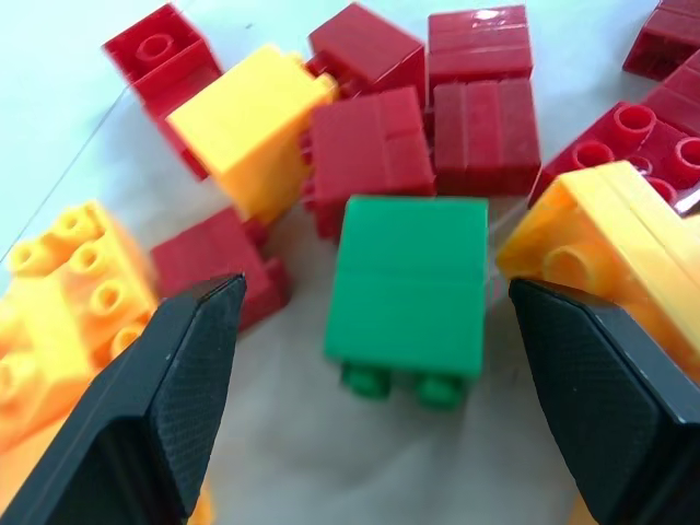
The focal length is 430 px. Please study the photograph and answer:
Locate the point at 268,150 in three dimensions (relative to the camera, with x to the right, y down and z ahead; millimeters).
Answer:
(-22, -31, 117)

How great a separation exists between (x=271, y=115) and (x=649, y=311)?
0.324 feet

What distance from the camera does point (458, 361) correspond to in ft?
0.262

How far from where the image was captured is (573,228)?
0.300ft

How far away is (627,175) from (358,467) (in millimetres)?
86

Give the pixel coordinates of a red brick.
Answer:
(224, 269)

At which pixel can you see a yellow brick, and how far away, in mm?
[613, 257], 83 mm

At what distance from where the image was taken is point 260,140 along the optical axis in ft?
0.376

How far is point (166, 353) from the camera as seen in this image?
0.063 meters

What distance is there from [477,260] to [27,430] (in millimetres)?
99

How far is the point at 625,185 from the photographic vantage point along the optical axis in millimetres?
88

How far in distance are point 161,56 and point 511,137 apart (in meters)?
0.115

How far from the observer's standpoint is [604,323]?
7.1 cm

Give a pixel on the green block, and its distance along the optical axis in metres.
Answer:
(407, 283), 0.089 metres

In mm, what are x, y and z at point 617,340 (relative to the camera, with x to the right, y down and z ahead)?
(42, 12, 67)

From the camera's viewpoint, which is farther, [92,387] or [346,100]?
[346,100]

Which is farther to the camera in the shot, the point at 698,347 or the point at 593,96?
the point at 593,96

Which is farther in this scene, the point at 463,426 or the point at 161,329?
the point at 463,426

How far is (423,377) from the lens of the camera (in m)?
0.084

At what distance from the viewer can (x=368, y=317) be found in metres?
0.087
